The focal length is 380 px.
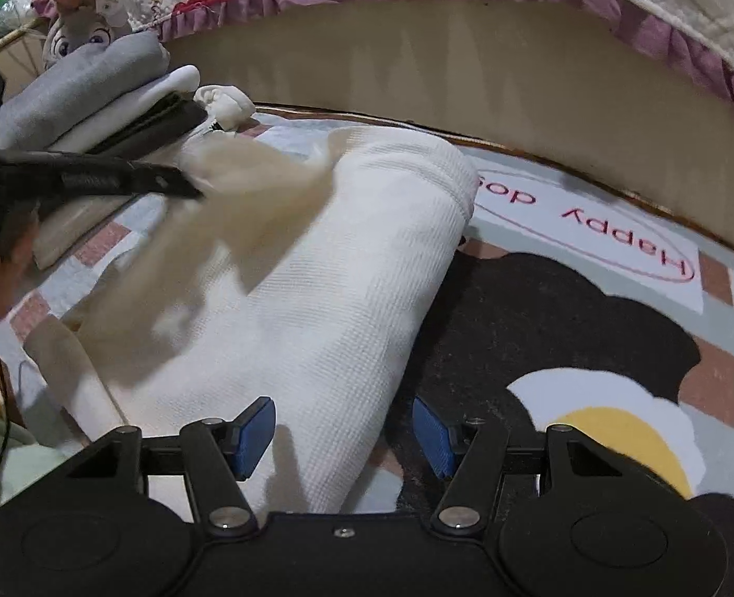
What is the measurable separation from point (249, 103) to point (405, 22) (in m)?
0.26

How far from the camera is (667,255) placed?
0.944 feet

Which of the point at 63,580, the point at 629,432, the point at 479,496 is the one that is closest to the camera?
the point at 63,580

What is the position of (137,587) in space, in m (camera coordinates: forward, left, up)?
(0.033, 0.030, -0.038)

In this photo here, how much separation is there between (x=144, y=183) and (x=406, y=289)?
6.49 inches

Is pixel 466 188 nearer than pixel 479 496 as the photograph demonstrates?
No

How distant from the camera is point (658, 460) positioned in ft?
0.58

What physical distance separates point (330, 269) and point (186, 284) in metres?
0.10

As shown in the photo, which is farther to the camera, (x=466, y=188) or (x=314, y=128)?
(x=314, y=128)

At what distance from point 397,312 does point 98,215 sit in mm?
424

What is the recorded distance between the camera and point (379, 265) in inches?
8.20

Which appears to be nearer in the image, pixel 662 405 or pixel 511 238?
pixel 662 405

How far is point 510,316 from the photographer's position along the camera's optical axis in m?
0.26

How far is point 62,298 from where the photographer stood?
33.0cm

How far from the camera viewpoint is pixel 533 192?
0.36 m

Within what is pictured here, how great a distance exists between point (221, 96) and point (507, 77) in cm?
40.0

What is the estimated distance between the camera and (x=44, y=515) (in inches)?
1.58

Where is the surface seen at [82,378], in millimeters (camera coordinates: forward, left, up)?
(198, 185, -50)

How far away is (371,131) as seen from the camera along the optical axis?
26.8 centimetres

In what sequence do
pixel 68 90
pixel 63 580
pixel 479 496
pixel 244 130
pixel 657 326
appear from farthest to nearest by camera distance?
1. pixel 244 130
2. pixel 68 90
3. pixel 657 326
4. pixel 479 496
5. pixel 63 580

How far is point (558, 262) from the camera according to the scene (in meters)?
0.29

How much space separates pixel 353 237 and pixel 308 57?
1.435ft

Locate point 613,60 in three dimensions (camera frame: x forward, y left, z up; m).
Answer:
(0.282, -0.258, 0.248)
